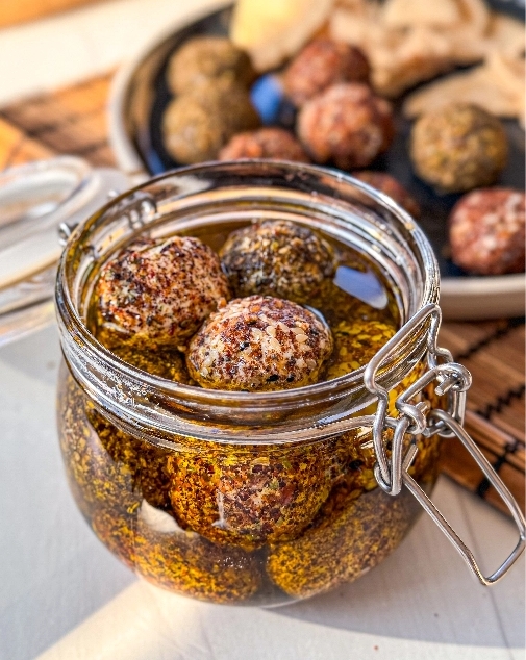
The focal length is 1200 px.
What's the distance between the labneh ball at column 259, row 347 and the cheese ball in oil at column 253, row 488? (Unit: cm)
3cm
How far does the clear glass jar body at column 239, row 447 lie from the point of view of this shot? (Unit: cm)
28cm
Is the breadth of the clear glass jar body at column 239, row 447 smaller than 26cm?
yes
